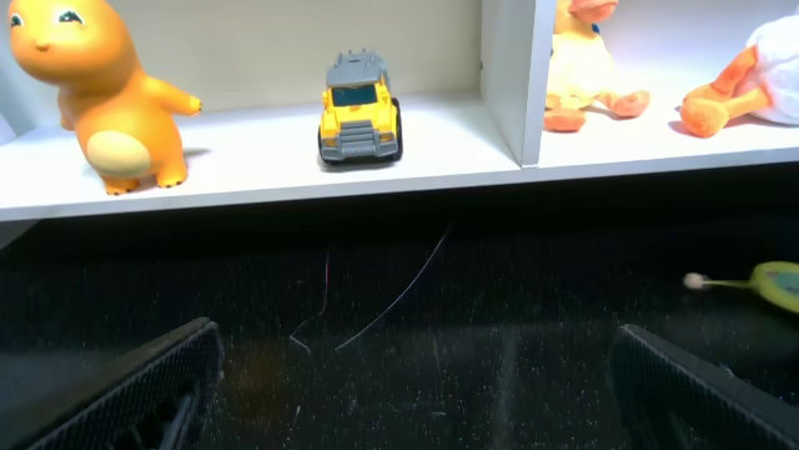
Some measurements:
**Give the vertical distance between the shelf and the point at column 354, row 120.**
37 millimeters

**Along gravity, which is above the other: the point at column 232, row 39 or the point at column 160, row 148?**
the point at column 232, row 39

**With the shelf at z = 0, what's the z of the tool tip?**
64 millimeters

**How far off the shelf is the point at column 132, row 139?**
46 millimeters

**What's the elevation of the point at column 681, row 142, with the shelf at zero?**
0 millimeters

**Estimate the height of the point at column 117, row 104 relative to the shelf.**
69 millimeters

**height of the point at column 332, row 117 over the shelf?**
38 millimeters

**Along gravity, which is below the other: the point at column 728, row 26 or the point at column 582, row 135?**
the point at column 582, row 135

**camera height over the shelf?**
150 millimeters

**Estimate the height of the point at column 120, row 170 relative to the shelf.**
25 millimeters

